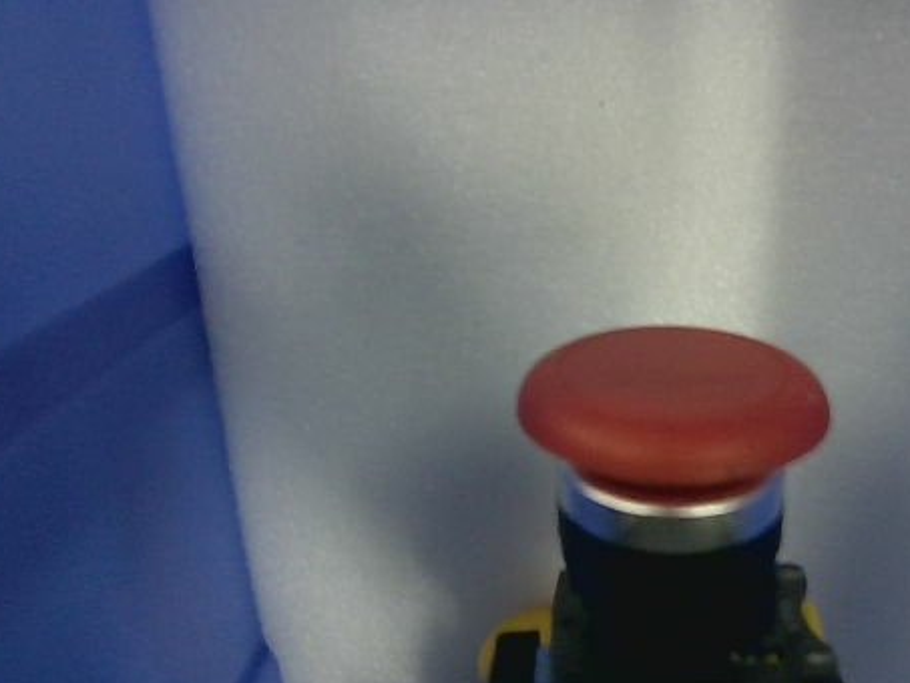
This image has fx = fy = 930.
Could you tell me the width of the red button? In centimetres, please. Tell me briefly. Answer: Just about 4.6 centimeters.
